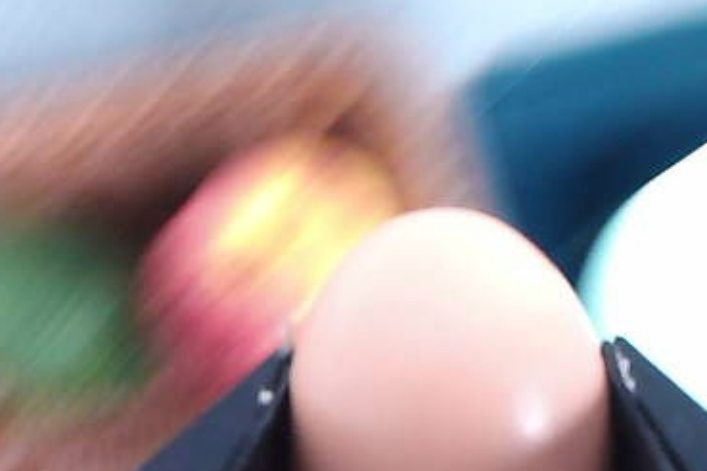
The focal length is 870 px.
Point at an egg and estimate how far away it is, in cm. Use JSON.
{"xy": [449, 401], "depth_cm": 10.0}
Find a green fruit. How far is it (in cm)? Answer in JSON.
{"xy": [16, 305], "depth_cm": 27.7}
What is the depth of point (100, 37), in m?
0.37
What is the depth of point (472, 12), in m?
0.41
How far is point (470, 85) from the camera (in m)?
0.39
